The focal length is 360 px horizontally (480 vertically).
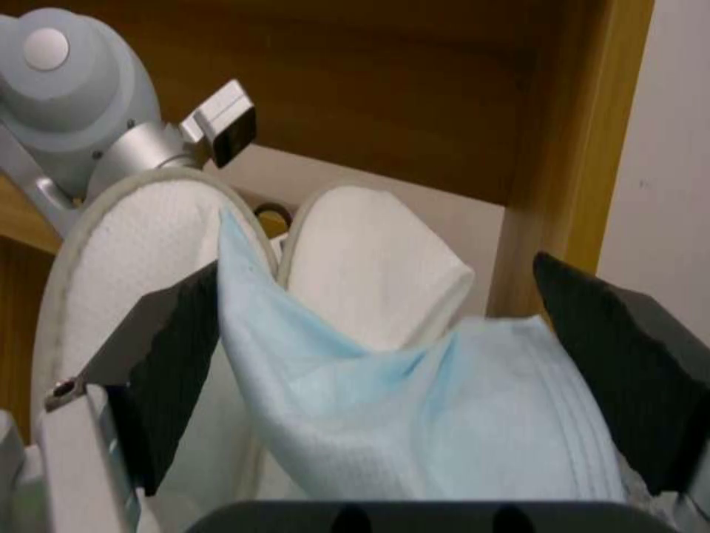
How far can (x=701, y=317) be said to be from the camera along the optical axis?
0.78m

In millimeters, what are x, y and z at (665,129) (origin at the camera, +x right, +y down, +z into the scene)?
(680, -225, 775)

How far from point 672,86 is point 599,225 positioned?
0.76 metres

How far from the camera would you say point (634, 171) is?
80.0cm

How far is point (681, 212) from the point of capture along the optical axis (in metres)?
0.78

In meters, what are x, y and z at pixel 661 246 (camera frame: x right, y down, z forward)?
(0.687, -0.033, 0.795)

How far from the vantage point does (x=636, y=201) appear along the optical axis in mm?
803

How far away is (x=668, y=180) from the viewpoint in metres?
0.78

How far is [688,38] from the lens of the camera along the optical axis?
29.58 inches

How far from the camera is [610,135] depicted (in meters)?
0.26

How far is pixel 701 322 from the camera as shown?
781mm

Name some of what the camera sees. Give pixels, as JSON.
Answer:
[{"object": "light-blue mask", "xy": [414, 414]}]
